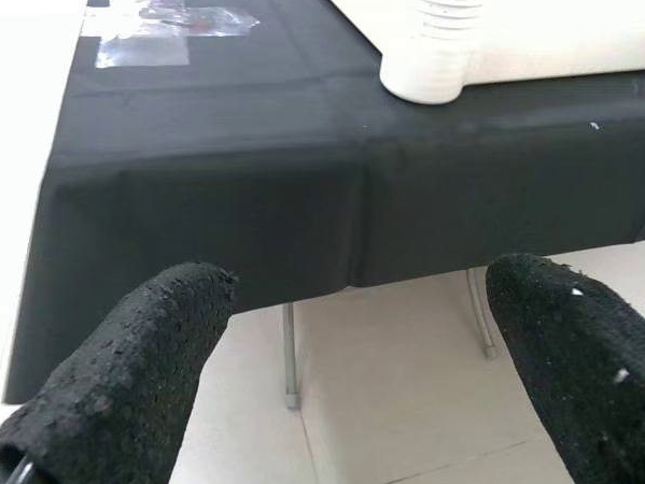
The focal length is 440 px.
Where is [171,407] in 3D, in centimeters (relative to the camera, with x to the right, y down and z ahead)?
(-2.5, 2.7, 7.1)

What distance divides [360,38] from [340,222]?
17.2cm

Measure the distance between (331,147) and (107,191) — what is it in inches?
5.04

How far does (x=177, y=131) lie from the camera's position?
256 millimetres

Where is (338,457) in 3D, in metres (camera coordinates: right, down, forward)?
(0.029, 0.390, 0.788)

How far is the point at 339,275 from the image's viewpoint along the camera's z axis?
0.315m

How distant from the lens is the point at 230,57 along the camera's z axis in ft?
1.064

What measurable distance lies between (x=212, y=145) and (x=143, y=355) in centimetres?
20.3

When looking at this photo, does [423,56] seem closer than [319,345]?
Yes

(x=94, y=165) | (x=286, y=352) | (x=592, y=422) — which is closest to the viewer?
(x=592, y=422)

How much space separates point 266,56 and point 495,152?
0.182 metres

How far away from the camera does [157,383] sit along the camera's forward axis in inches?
2.59

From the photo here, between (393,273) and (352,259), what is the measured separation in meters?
0.038

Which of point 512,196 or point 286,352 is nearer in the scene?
point 512,196

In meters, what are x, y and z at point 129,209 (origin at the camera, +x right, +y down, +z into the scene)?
(-0.107, -0.018, 0.241)

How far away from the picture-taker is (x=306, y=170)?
259mm

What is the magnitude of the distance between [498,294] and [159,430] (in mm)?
73

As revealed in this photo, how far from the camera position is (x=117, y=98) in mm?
274

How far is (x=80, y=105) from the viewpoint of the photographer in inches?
10.40

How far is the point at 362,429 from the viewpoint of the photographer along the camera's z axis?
2.687 ft

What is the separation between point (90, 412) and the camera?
5.5 cm

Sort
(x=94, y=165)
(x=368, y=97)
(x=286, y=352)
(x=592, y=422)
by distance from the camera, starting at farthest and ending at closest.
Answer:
(x=286, y=352), (x=368, y=97), (x=94, y=165), (x=592, y=422)

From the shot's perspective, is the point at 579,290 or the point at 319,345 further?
the point at 319,345
